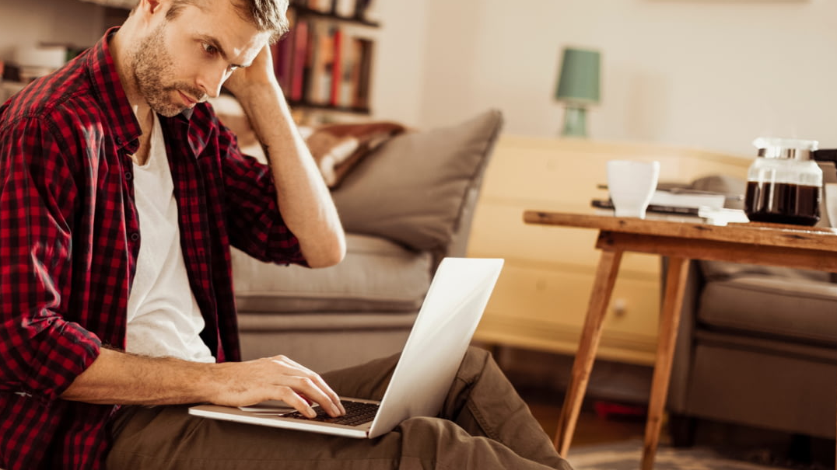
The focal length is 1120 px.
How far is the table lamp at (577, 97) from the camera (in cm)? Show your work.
Opposite edges: (583, 48), (572, 137)
Real size ≈ 31.6 cm
Size in the image = √((583 − 572)² + (137 − 48)²) = 90 px
Distance from the camera = focal length × real size / size in the image = 1120 × 31.6 / 90 = 393.2 cm
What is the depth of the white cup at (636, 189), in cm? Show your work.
Opposite edges: (633, 160), (633, 217)
Real size ≈ 9.9 cm
Size in the image = 217 − 160 = 57 px
Distance from the camera = focal length × real size / size in the image = 1120 × 9.9 / 57 = 194.5 cm
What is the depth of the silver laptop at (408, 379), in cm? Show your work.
Opposite edges: (226, 421), (502, 260)
Real size ≈ 38.0 cm
Size in the image = √((502 − 226)² + (421 − 260)²) = 320 px
Distance from the camera = focal length × real size / size in the image = 1120 × 38.0 / 320 = 133.0 cm
